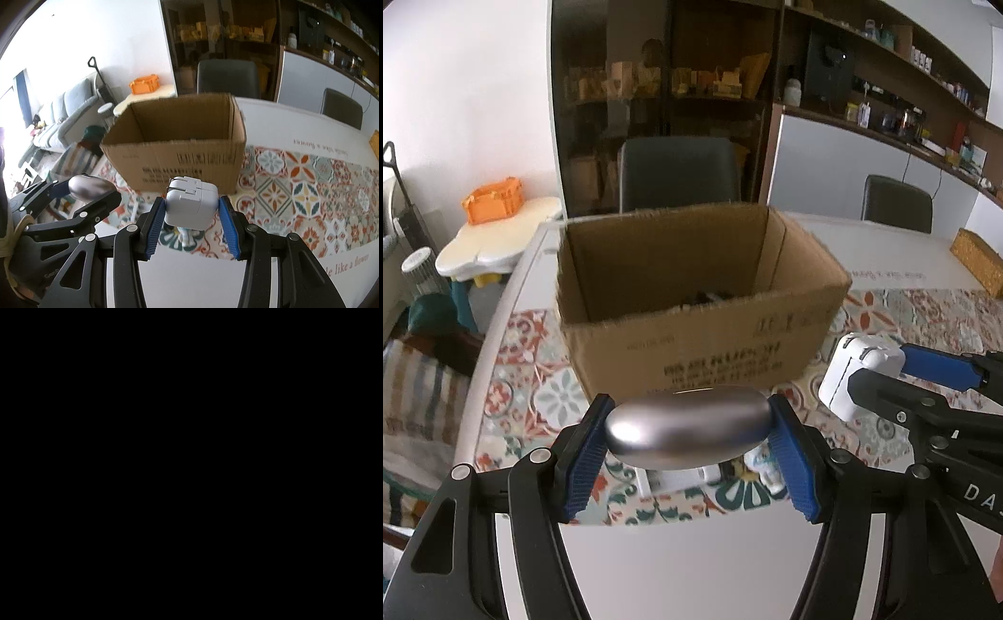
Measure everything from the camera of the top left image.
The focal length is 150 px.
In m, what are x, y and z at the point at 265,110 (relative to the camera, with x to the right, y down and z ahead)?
(0.287, -0.204, 0.492)

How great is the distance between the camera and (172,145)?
7.58 inches

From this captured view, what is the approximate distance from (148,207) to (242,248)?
261 millimetres

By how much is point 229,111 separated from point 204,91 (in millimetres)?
632

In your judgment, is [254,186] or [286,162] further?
[286,162]

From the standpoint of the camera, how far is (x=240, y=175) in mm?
324

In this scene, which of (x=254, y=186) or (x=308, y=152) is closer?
(x=254, y=186)

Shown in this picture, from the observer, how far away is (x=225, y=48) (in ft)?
2.80

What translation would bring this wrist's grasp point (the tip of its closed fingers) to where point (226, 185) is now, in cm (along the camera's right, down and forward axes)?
(6.3, 0.4, 13.2)

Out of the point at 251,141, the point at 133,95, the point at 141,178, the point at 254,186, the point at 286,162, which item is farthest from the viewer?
the point at 133,95

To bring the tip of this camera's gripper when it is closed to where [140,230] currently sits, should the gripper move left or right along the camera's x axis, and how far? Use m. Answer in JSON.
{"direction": "left", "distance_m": 0.032}

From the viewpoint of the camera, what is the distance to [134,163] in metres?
0.24

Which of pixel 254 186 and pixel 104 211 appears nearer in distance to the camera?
pixel 104 211

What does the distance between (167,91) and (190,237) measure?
140.5 centimetres

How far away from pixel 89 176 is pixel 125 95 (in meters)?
2.00

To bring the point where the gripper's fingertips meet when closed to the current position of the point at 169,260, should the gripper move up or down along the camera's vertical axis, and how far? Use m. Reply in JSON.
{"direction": "down", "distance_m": 0.142}

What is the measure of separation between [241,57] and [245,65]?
1.034 feet

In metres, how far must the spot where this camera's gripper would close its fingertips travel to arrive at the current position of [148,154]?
0.12

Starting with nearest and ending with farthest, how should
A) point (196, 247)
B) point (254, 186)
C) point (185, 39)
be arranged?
point (196, 247)
point (254, 186)
point (185, 39)

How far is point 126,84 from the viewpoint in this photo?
1.56 metres

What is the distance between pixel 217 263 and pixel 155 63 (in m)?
1.73

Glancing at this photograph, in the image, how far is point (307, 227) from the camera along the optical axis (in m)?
0.21

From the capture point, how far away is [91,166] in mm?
456

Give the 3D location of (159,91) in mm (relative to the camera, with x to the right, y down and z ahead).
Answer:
(-329, -732, 1350)

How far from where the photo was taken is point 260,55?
2.707ft

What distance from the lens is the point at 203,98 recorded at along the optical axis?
0.28 metres

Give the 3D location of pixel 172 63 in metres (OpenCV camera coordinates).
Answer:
(-0.159, -0.811, 0.984)
